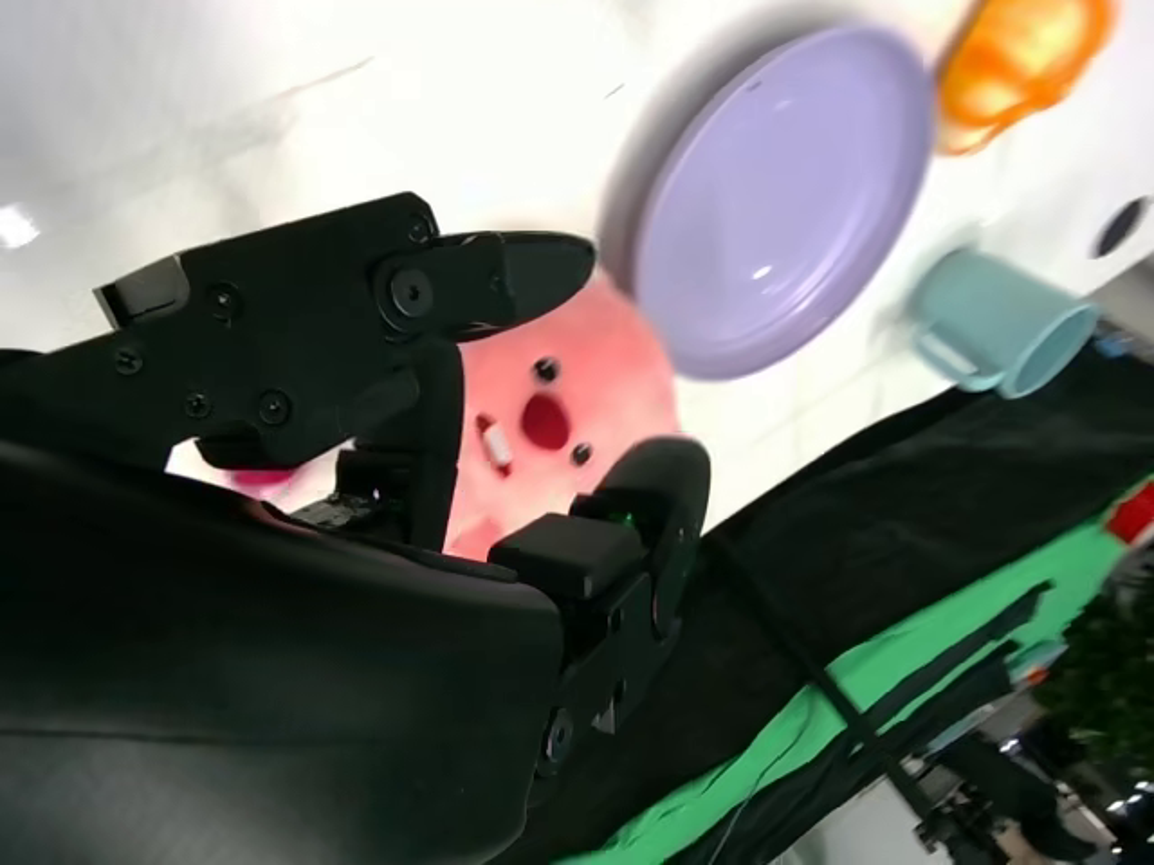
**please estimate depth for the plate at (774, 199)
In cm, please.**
The plate at (774, 199) sits about 38.7 centimetres away.

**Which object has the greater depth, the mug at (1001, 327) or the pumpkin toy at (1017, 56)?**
The mug lies farther out.

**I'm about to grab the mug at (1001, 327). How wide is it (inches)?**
Around 4.7 inches, I'd say.

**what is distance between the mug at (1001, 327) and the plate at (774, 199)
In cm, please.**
Close to 20.5 centimetres.

